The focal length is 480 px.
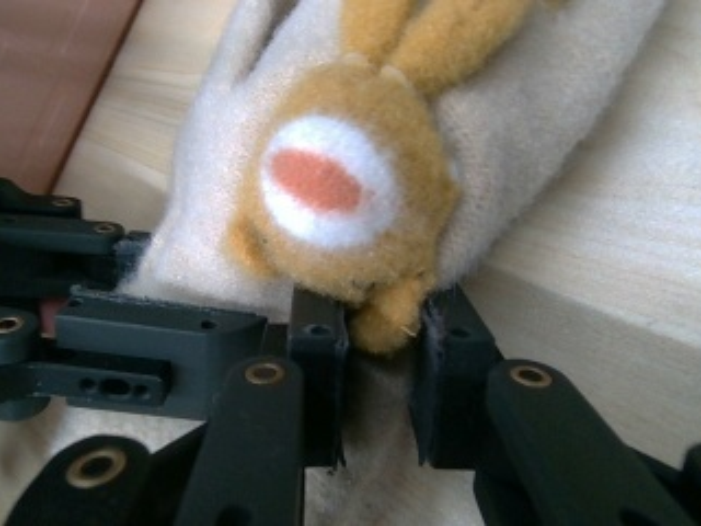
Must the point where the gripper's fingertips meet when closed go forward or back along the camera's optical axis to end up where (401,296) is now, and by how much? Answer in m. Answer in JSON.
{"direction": "back", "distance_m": 0.030}

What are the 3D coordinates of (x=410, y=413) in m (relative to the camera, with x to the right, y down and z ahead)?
(0.011, 0.029, 0.092)

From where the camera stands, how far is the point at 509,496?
6.4 centimetres

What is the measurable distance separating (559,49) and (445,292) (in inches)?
1.97

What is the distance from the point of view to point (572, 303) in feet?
0.321

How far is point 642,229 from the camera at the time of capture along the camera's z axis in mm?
95

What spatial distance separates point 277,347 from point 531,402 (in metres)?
0.040

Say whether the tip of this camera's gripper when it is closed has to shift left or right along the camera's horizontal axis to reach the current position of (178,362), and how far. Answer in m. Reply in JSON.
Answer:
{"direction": "left", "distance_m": 0.037}

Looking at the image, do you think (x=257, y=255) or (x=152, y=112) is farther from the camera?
(x=152, y=112)

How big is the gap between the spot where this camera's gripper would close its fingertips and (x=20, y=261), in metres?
0.092

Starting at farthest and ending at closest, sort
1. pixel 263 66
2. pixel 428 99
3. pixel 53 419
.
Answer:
1. pixel 53 419
2. pixel 263 66
3. pixel 428 99

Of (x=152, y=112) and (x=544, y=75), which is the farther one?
(x=152, y=112)

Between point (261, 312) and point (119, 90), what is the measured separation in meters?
0.151

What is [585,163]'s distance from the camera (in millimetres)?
103

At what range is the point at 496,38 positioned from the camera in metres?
0.073

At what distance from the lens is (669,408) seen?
8.7cm

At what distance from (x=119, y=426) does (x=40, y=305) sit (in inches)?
1.80

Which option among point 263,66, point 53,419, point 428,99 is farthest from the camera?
point 53,419

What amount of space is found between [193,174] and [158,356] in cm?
4.1

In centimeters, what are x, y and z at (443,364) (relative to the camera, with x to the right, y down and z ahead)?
(1.3, 1.5, 7.1)

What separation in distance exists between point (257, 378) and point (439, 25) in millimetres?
58

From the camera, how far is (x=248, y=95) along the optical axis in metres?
0.099

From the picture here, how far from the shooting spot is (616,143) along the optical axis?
0.333ft

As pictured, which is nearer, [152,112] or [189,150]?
[189,150]

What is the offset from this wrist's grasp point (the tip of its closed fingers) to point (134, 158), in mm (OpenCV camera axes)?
(-88, -48, 72)

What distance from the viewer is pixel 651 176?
0.318 feet

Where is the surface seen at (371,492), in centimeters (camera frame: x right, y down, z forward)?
(0.4, 5.2, 10.8)
